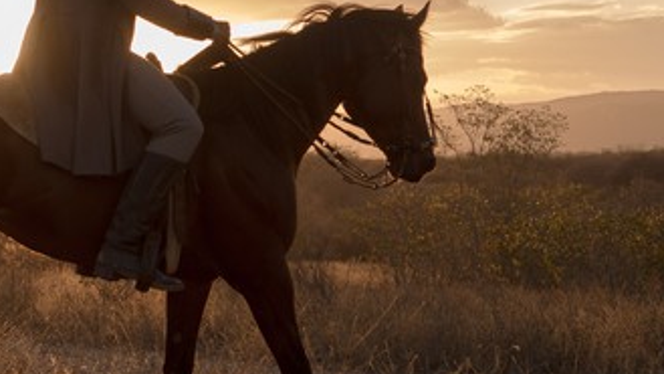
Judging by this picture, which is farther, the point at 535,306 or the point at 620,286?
the point at 620,286

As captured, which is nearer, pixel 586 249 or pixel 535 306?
pixel 535 306

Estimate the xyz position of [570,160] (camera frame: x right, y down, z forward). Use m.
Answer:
(10.66, -1.21, 57.66)

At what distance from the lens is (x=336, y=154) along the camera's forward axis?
704cm

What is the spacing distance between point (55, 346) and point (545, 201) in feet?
25.5

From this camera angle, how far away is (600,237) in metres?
17.3

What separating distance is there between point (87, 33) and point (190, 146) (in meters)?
0.76

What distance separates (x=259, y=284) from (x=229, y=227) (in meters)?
0.32

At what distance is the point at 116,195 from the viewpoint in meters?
6.12

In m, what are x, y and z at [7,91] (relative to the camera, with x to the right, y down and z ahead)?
(-1.58, -0.46, 5.99)

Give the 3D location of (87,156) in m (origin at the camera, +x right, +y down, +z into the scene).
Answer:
(-1.17, -0.14, 5.92)

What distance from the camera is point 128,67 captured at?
6137 mm

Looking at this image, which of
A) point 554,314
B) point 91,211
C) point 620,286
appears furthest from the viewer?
point 620,286

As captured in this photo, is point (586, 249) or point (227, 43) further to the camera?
point (586, 249)

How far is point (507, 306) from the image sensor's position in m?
13.2

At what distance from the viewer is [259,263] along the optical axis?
20.6ft

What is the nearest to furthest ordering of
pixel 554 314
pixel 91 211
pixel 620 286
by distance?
pixel 91 211
pixel 554 314
pixel 620 286

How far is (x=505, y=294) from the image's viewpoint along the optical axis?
14.6 metres

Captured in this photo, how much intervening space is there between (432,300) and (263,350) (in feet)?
8.10

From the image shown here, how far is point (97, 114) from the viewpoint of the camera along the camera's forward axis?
598 centimetres

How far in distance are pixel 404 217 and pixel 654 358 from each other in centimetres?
729

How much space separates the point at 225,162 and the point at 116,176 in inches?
23.1

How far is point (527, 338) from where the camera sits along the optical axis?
11822 mm
